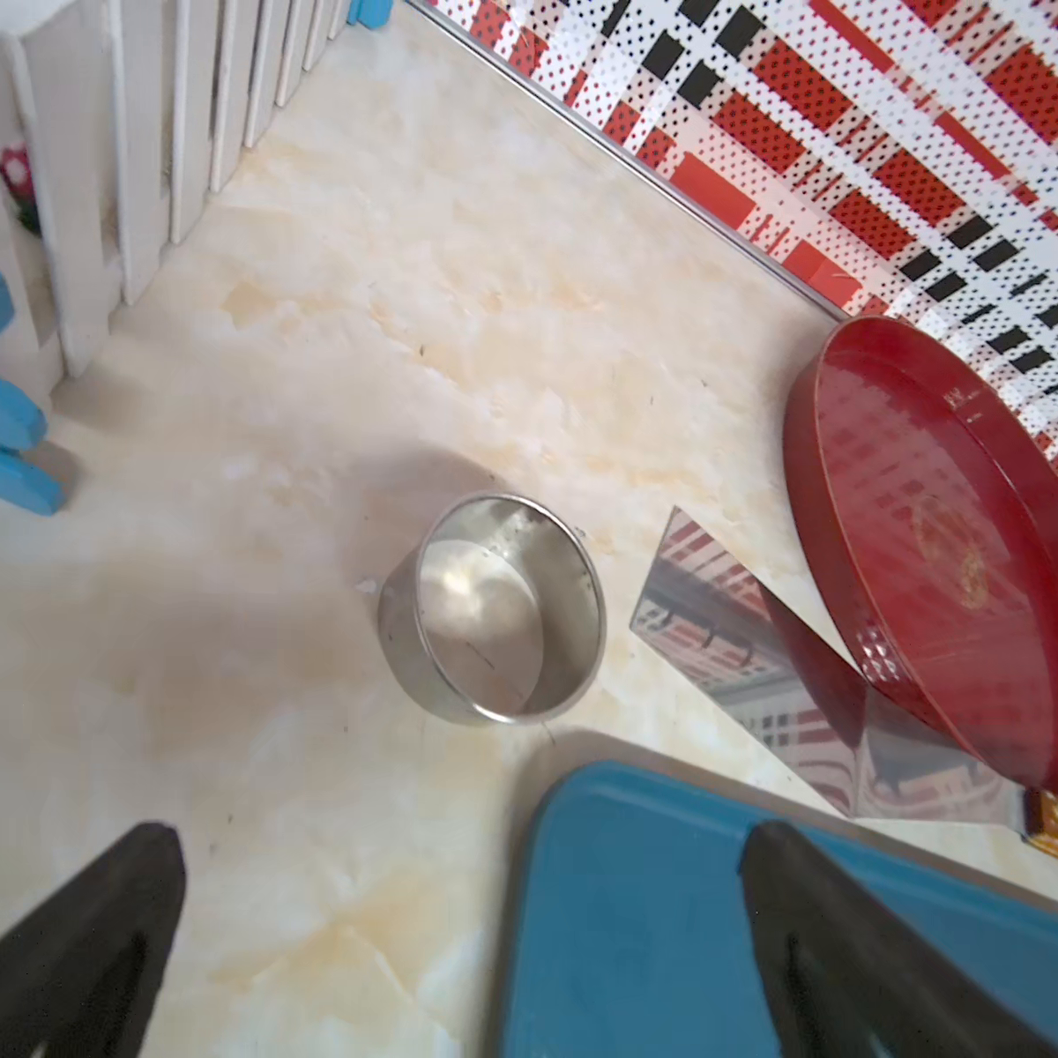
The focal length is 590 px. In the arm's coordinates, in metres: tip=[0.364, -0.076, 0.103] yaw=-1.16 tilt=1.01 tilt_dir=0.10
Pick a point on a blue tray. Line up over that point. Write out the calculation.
Blue tray: at (631, 975)
Spot straight below the gripper: (312, 852)
Error right in the image ~ 0.107 m
Error up in the image ~ -0.035 m
Image right, in the arm's axes = (cos(yaw), sin(yaw)) = (cos(-1.16), sin(-1.16)) = (0.399, -0.917)
Image up, in the arm's axes = (-sin(yaw), cos(yaw)) = (0.917, 0.399)
Move = error right * image right + error up * image up = 0.107 * (0.399, -0.917) + (-0.035) * (0.917, 0.399) = (0.011, -0.112) m
Goal = tip + move = (0.364, -0.076) + (0.011, -0.112) = (0.375, -0.188) m
Distance to move = sqrt(0.011**2 + (-0.112)**2) = 0.113 m
Lined up already (within 0.02 m)? 0.113 >= 0.02, so no
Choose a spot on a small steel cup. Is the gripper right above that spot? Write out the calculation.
Small steel cup: at (489, 614)
Spot straight below the gripper: (312, 852)
Error right in the image ~ 0.059 m
Error up in the image ~ 0.075 m
Image right, in the arm's axes = (cos(yaw), sin(yaw)) = (cos(-1.16), sin(-1.16)) = (0.399, -0.917)
Image up, in the arm's axes = (-sin(yaw), cos(yaw)) = (0.917, 0.399)
Move = error right * image right + error up * image up = 0.059 * (0.399, -0.917) + 0.075 * (0.917, 0.399) = (0.092, -0.024) m
Goal = tip + move = (0.364, -0.076) + (0.092, -0.024) = (0.456, -0.100) m
Distance to move = sqrt(0.092**2 + (-0.024)**2) = 0.095 m
Lined up (within 0.02 m)? 0.095 >= 0.02, so no
